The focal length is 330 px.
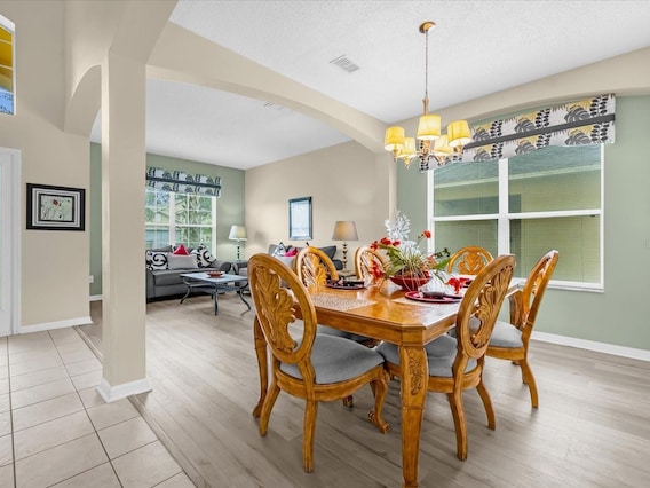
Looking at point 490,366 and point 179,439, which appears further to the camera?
point 490,366

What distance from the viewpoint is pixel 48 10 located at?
3585 mm

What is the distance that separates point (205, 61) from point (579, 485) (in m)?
3.54

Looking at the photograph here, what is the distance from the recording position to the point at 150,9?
6.41 feet

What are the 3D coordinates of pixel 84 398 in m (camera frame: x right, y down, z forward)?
(-1.63, 1.04, 2.19)

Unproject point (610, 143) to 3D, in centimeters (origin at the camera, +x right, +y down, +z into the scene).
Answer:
(267, -94, 309)

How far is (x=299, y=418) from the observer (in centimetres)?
195

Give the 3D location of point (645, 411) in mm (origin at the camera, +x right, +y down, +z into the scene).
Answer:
(1994, 1042, 2059)

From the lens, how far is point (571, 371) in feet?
8.76

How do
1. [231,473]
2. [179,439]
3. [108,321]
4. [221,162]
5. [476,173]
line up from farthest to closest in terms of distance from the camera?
[221,162] > [476,173] > [108,321] > [179,439] > [231,473]

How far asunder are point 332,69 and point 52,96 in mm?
3222

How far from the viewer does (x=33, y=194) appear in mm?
3614

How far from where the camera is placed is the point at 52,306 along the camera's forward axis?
375 centimetres

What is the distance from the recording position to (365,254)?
3002mm

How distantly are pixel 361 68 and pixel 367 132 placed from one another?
3.66 ft

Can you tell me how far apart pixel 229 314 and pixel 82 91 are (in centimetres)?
298

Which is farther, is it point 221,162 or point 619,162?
point 221,162

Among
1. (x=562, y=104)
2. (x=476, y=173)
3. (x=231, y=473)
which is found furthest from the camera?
(x=476, y=173)

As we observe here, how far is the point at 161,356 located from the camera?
2.92m

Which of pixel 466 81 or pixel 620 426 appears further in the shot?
pixel 466 81

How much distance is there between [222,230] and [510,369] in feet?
20.3

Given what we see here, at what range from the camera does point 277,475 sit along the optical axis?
1.46 meters

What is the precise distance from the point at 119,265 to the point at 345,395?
1707 mm
